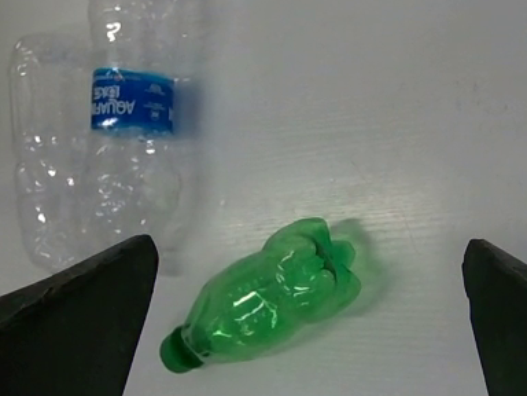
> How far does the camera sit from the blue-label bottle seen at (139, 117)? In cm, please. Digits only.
36.6
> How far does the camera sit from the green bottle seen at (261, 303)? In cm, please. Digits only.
31.8
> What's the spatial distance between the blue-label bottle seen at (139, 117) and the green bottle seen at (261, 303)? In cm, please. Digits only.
15.3
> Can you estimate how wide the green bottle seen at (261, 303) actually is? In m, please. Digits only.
0.058
